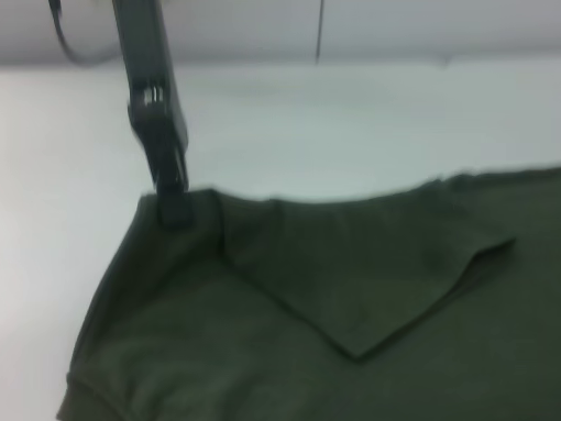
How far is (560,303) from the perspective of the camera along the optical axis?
0.435 meters

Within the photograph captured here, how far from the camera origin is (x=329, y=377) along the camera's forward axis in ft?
1.208

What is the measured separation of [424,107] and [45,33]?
0.425 meters

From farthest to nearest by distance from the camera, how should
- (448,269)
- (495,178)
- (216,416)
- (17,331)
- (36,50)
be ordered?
(36,50)
(495,178)
(448,269)
(17,331)
(216,416)

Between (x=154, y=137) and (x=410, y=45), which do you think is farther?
(x=410, y=45)

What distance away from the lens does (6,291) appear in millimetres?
424

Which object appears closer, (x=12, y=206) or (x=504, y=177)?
(x=12, y=206)

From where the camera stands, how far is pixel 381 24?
2.747ft

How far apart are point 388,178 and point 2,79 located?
16.53 inches

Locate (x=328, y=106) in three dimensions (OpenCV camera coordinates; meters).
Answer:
(0.051, -0.111, 0.708)

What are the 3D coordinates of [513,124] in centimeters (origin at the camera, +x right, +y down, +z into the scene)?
(24.1, -8.9, 68.8)

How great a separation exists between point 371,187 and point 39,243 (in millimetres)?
262

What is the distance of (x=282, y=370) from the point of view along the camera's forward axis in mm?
370

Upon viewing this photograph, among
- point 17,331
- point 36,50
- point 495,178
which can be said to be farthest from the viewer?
point 36,50

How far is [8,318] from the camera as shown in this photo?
40.3 cm

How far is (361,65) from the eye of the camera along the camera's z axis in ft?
2.693

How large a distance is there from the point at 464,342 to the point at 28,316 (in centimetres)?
26.2

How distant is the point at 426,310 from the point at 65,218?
0.268 metres

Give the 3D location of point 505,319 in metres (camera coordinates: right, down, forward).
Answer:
(0.144, 0.070, 0.419)

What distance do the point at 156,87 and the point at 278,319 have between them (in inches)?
6.06

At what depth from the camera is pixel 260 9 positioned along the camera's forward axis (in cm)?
79.6

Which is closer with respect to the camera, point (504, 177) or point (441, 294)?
point (441, 294)

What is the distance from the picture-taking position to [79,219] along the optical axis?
1.633 feet
